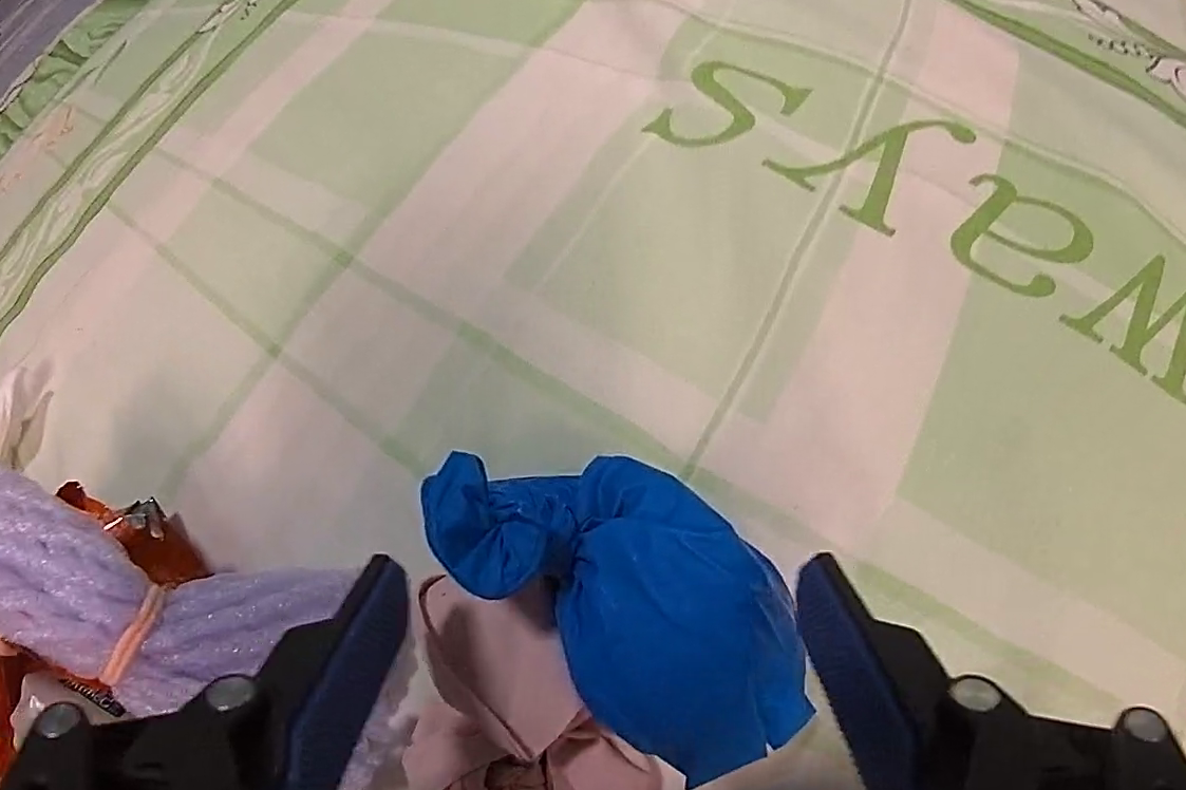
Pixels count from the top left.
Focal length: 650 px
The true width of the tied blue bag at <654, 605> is 4 centimetres.
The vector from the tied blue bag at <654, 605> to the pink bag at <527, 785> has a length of 6 centimetres.
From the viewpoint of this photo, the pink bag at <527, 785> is 13 centimetres away.
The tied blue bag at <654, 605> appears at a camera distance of 11 centimetres.
